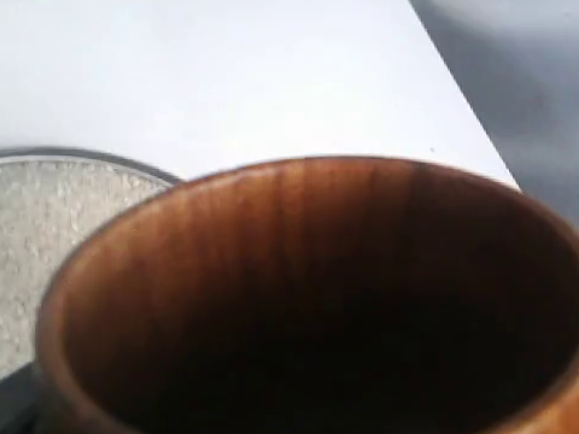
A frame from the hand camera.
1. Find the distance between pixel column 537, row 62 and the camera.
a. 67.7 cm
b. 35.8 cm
a
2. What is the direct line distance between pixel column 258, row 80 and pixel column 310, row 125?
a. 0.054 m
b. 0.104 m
a
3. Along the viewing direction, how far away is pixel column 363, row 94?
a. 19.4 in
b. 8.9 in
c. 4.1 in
a
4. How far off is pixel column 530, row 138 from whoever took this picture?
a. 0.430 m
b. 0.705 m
b
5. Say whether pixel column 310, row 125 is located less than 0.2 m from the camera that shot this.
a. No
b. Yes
a
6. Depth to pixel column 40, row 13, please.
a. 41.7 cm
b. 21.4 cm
a
